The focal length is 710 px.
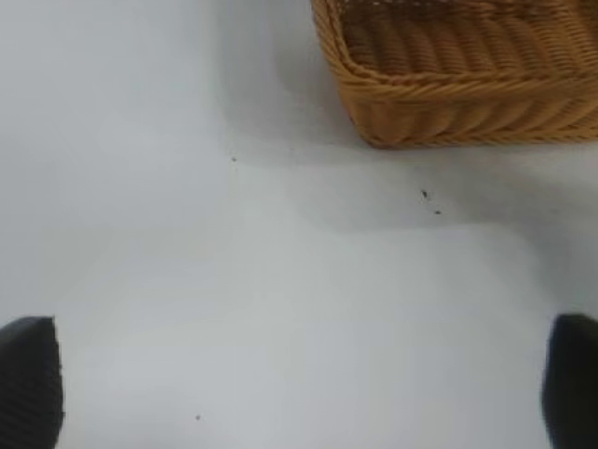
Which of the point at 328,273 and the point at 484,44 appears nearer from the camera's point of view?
the point at 328,273

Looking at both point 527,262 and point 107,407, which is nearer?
point 107,407

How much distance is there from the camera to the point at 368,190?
0.411 metres

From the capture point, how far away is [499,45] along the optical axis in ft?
1.562

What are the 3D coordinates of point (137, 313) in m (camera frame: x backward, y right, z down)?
(-0.357, -0.080, 0.045)

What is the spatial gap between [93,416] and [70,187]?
5.35 inches

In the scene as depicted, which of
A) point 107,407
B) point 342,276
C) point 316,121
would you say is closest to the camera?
point 107,407

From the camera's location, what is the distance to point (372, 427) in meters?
0.328

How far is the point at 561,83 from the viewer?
1.182 ft

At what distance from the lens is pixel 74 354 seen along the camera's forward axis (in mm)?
343

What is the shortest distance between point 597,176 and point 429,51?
0.439 feet

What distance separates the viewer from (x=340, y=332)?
0.356 metres

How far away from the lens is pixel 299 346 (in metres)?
0.350

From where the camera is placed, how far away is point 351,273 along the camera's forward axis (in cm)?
37.7

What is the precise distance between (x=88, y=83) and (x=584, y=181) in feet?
1.020

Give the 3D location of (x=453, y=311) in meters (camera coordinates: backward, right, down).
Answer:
(-0.366, 0.080, 0.045)

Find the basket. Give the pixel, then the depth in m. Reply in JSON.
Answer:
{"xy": [510, 87], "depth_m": 0.358}

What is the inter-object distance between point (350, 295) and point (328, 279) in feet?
0.049
